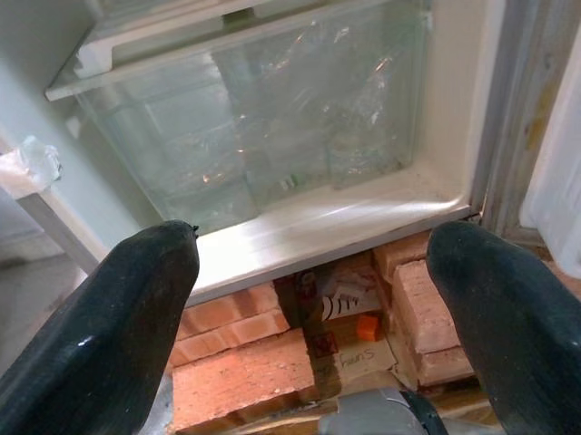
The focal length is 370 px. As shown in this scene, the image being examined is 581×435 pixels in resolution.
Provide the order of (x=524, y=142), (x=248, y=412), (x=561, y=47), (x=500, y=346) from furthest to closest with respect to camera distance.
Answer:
1. (x=248, y=412)
2. (x=524, y=142)
3. (x=561, y=47)
4. (x=500, y=346)

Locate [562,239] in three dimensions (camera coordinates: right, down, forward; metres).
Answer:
(0.218, 0.019, 0.300)

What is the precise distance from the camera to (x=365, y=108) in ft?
1.39

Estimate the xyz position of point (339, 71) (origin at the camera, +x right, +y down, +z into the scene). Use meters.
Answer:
(0.047, -0.151, 0.385)

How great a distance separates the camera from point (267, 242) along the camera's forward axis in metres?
0.45

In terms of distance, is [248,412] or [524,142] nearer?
[524,142]

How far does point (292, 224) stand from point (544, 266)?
39.0cm

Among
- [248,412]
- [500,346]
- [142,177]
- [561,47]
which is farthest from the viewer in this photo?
[248,412]

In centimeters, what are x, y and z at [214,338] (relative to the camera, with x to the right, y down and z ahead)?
(-11.1, 17.1, 52.0)

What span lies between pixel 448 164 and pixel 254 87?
9.52 inches

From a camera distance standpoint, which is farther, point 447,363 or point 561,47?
point 447,363

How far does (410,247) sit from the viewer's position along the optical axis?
17.94 inches

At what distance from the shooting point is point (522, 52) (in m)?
0.29

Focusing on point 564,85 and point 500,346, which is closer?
point 500,346

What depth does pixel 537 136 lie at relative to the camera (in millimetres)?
319

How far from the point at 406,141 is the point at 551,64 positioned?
200mm

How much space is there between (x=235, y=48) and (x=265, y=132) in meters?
0.10

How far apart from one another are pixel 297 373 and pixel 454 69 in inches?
16.37

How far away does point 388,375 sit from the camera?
53.6cm

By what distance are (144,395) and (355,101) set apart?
15.44 inches

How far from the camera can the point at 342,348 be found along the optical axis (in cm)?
58.4

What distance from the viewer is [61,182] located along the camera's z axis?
32.1cm

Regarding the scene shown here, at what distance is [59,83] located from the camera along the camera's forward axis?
32.2 centimetres
